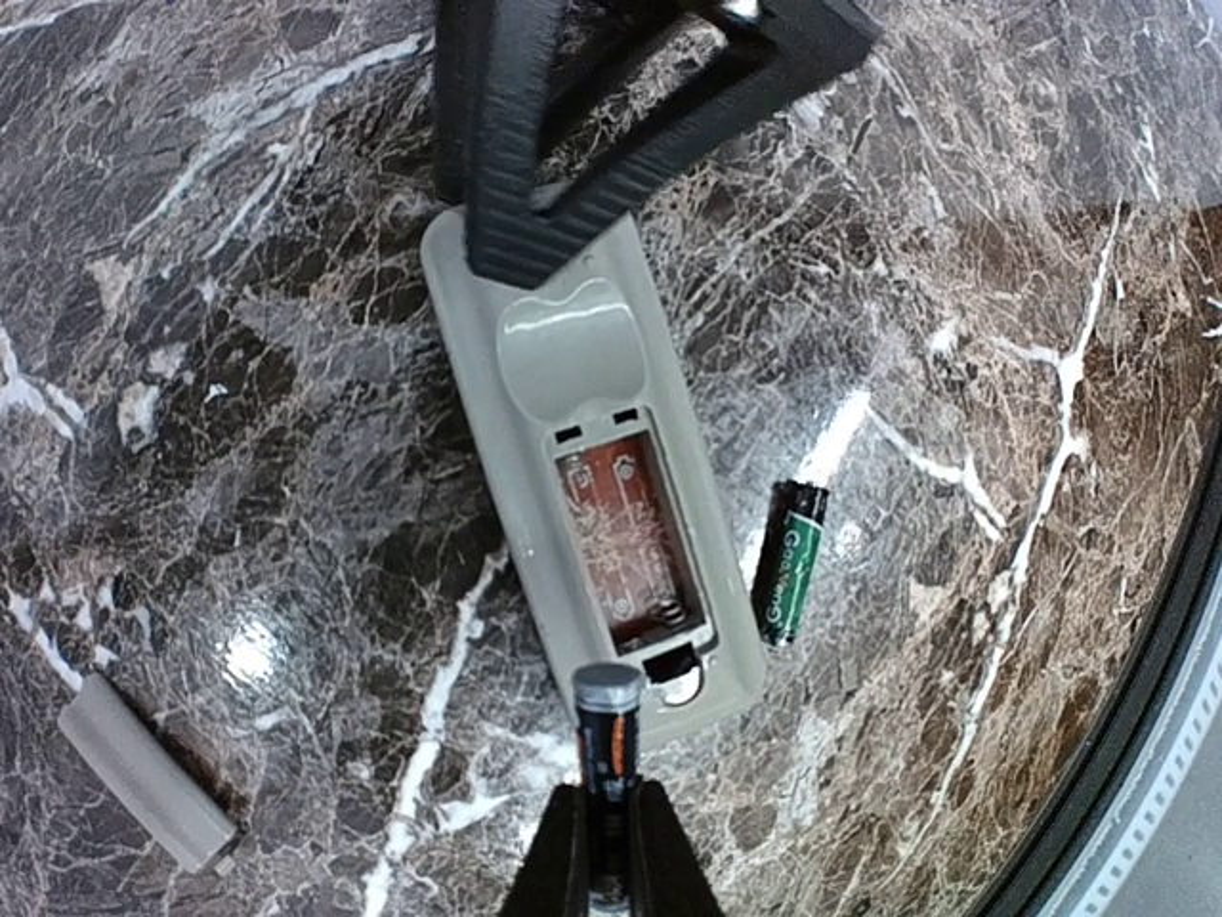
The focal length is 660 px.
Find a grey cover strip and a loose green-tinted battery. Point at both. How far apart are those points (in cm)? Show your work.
Grey cover strip: pixel (144, 774), depth: about 12.7 cm
Loose green-tinted battery: pixel (789, 560), depth: about 16.0 cm
Gap across the image: about 17.3 cm
Depth gap = 16.0 - 12.7 = 3.3 cm
Total distance = sqrt(gap across the image^2 + depth gap^2) = sqrt(17.3^2 + 3.3^2) = 17.6 cm
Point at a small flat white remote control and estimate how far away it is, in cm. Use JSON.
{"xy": [573, 354], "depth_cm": 13.4}
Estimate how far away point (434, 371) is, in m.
0.15
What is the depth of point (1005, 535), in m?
0.19
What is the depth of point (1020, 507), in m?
0.19
